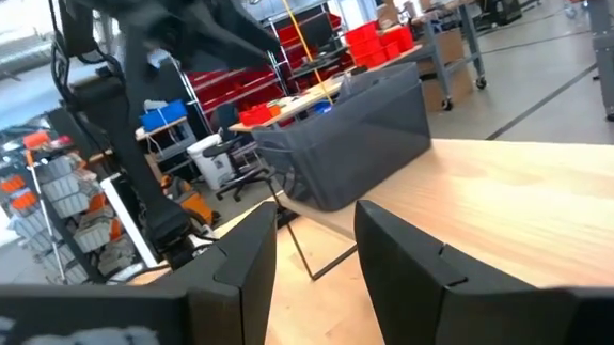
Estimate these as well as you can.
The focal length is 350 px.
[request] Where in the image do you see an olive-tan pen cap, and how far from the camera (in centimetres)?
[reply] no olive-tan pen cap in this image
[request] At which pixel can you see a grey basket, and how far away, in centimetres?
[reply] x=355, y=137, 37.1 centimetres
